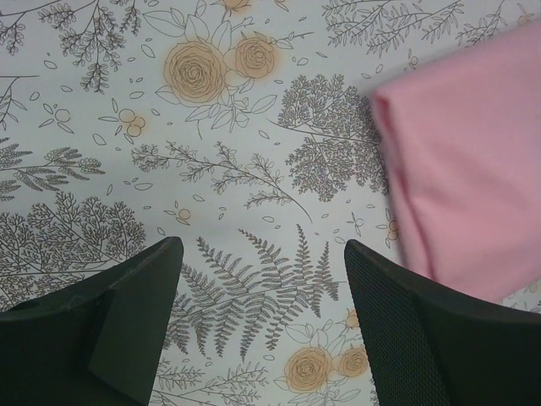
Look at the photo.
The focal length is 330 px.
Looking through the camera, the point at (260,48) is about 21.9cm away.
The z-distance from the camera to the point at (19,124) is 19.3cm.
Looking at the point at (247,285) and the point at (51,90), what sits nearer the lens is the point at (51,90).
The vector from the point at (512,24) to the point at (350,89) has a length of 15.1cm.
From the look of it, the point at (414,211) is 25.5cm from the camera.
Along the camera's viewing axis, the point at (350,89) is 23.8cm out.
